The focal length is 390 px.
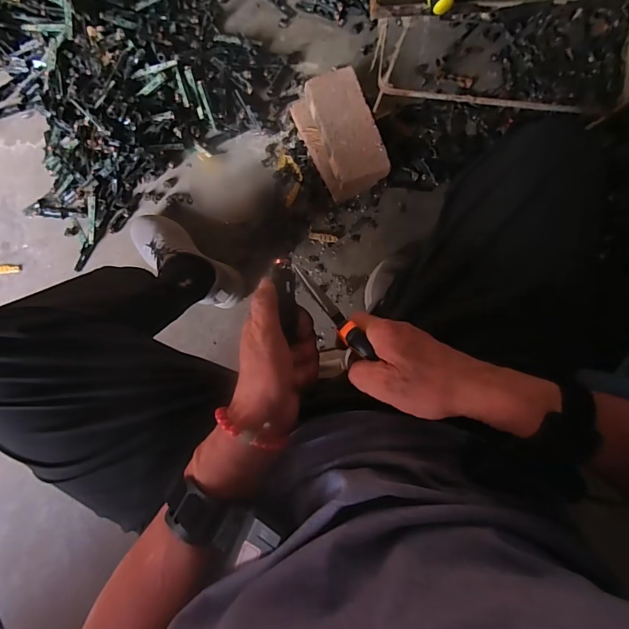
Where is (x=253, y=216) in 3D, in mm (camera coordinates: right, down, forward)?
(-130, -206, 786)

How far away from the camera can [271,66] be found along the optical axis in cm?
77.8

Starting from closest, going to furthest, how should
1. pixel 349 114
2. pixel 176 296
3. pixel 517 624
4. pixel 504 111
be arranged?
pixel 517 624 → pixel 176 296 → pixel 349 114 → pixel 504 111

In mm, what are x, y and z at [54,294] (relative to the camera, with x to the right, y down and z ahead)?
(-344, -28, 488)

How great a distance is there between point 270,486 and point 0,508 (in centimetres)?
76.2

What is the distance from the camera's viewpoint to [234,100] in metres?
0.765

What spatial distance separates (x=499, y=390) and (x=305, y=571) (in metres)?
0.171

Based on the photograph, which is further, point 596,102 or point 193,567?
point 596,102

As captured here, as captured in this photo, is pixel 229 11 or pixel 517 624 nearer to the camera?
pixel 517 624

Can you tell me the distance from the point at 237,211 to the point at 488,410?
64.6 centimetres

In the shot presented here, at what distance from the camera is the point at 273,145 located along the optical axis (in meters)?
0.793

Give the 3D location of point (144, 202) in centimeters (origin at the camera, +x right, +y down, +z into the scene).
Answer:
(-35.7, -23.6, 77.7)

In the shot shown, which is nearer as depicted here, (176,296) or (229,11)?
(176,296)

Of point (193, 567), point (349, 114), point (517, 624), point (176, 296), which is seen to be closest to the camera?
point (517, 624)

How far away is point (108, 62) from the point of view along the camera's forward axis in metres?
0.727

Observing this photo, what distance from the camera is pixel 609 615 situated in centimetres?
20.7

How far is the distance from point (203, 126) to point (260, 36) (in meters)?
0.237

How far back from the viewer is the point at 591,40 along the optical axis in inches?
31.05

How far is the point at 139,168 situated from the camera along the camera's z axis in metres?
0.747

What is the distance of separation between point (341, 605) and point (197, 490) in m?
0.115

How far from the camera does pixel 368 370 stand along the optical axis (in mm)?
305

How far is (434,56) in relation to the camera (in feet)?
2.629

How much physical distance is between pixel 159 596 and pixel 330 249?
64.1 centimetres
